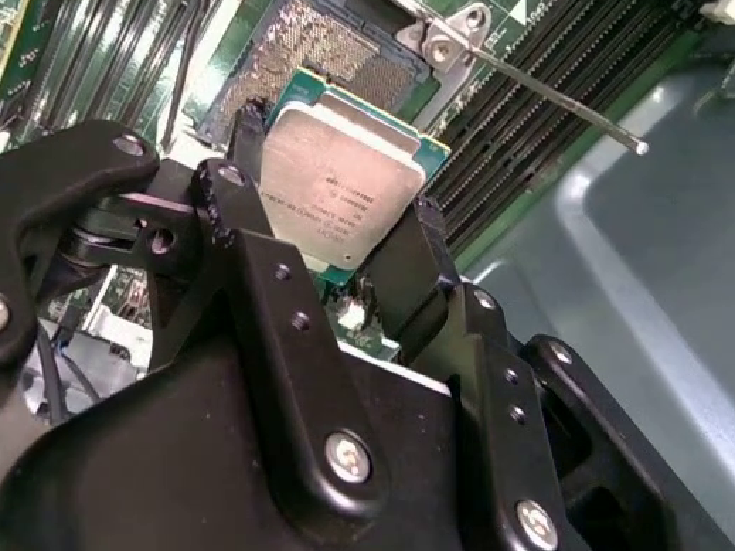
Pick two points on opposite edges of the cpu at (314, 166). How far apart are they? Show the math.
Physical size ≈ 4.2 cm
Opposite edges: (265, 138), (400, 214)
Apparent size = sqrt((400 - 265)^2 + (214 - 138)^2) = 155 px
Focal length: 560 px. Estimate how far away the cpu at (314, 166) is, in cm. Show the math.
Distance = focal length * physical size / apparent size = 560 * 4.2 / 155 = 15.2 cm
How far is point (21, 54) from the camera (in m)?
0.148
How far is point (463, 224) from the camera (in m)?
0.205
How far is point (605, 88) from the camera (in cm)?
17.2
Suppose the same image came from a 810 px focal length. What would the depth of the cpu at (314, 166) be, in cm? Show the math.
Distance = focal length * physical size / apparent size = 810 * 4.2 / 155 = 21.9 cm
